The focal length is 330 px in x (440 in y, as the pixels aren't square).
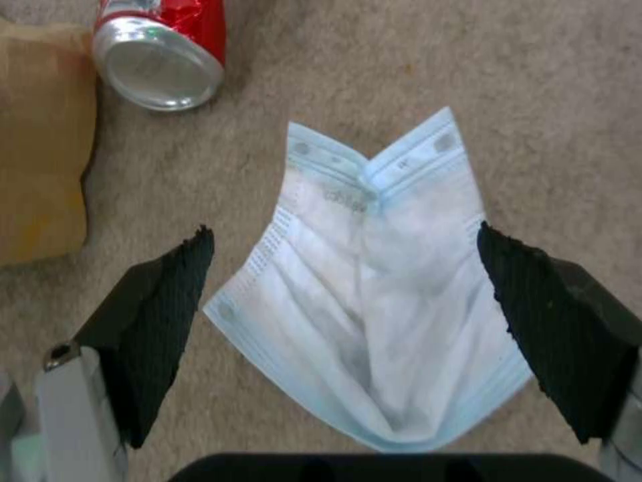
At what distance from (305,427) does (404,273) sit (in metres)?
0.070

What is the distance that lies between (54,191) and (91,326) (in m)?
0.112

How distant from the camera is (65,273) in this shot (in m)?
0.167

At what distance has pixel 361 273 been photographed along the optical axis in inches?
6.17

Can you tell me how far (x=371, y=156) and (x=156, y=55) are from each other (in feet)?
0.339

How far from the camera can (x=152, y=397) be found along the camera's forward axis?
8.3 centimetres

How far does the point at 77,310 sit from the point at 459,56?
0.217m

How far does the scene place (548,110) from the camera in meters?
0.159

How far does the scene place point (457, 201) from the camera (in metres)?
0.157

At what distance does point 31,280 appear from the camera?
168mm

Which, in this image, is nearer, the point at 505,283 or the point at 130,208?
the point at 505,283

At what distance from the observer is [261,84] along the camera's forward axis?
174mm

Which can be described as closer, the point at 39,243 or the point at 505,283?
the point at 505,283

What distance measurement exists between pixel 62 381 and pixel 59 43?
0.144m

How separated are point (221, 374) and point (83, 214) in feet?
0.322

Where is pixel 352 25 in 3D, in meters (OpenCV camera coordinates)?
(0.016, -0.086, 0.175)

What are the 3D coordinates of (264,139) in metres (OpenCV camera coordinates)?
(-0.030, -0.039, 0.170)

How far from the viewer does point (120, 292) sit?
84mm

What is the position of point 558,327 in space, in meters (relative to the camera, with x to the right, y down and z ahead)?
(0.061, 0.017, 0.084)

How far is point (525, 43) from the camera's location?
0.165 meters
